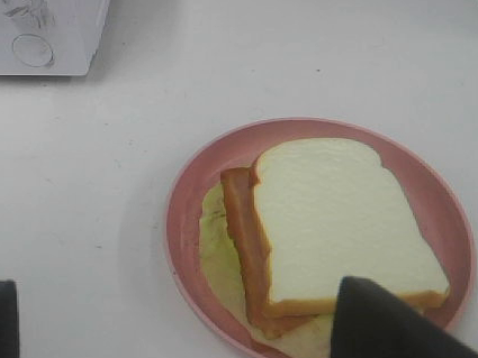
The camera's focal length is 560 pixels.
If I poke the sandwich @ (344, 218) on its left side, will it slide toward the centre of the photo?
No.
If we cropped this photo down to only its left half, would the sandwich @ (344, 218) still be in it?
No.
